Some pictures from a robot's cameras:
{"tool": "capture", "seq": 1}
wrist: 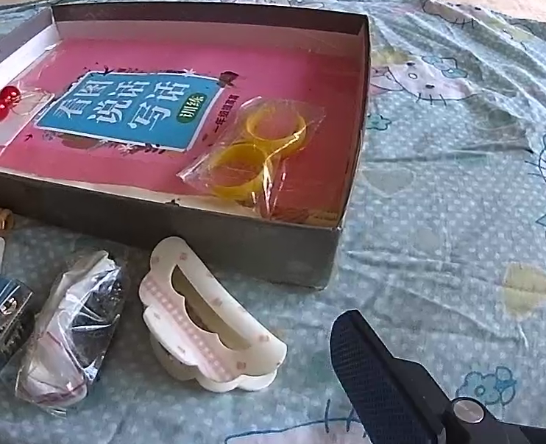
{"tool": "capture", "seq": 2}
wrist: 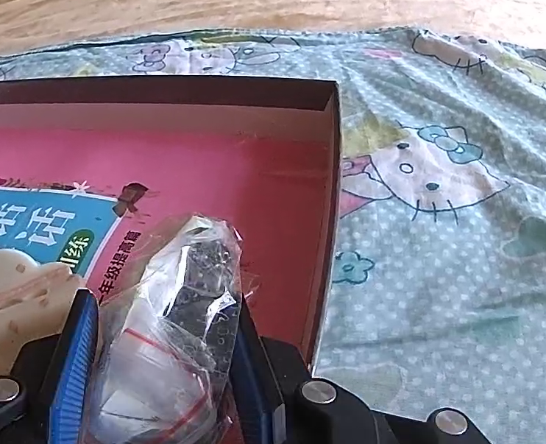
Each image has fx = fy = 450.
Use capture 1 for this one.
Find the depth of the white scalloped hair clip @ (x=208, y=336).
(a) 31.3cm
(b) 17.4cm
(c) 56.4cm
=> (b)
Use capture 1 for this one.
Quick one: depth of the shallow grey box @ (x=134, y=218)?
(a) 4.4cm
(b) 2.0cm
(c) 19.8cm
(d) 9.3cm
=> (c)
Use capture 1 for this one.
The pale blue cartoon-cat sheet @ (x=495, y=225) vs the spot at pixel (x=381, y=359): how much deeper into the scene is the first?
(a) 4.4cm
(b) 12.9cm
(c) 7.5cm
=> (b)
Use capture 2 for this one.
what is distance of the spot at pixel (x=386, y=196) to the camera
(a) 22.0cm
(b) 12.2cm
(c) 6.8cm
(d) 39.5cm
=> (a)
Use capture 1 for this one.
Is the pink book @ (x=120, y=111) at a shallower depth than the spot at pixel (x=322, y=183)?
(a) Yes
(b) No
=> (b)
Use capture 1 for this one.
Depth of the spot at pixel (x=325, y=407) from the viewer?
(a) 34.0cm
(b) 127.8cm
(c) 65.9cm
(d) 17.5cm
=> (d)
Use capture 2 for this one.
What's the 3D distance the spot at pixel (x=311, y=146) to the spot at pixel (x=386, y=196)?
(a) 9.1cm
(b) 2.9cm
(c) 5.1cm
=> (c)
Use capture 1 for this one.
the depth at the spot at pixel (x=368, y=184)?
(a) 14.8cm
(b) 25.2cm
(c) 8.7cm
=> (b)
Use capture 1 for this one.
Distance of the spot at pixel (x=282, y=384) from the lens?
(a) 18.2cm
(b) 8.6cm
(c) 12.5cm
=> (a)
